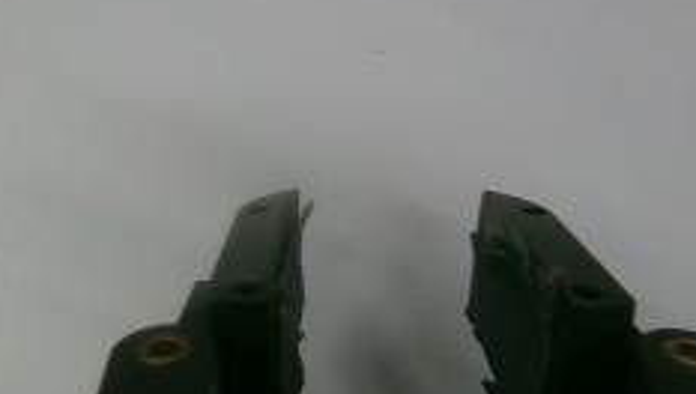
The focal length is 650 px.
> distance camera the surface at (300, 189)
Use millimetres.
150 millimetres
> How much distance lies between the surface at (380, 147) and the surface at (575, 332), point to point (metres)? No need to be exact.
0.09 metres
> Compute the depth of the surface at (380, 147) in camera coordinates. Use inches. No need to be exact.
6 inches
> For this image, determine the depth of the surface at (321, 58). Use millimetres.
169 millimetres
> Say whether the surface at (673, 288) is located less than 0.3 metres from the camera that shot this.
yes
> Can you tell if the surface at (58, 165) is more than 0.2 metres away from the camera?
no
